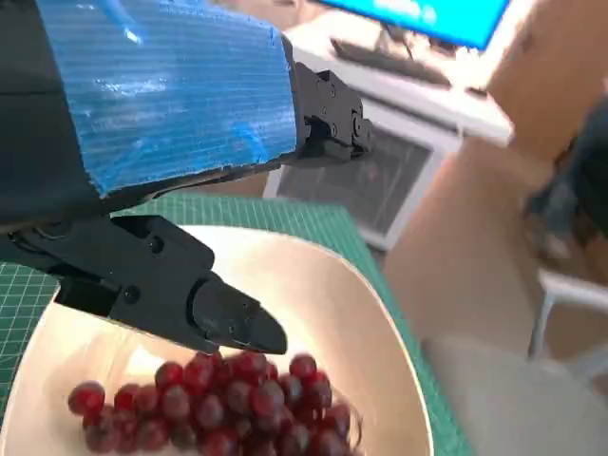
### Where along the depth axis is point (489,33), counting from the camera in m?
Close to 1.132 m.

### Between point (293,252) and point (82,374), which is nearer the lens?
Going with point (82,374).

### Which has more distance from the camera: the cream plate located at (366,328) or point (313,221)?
Point (313,221) is deeper.

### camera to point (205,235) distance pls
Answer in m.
Around 0.315 m.

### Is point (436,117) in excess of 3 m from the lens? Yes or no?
No

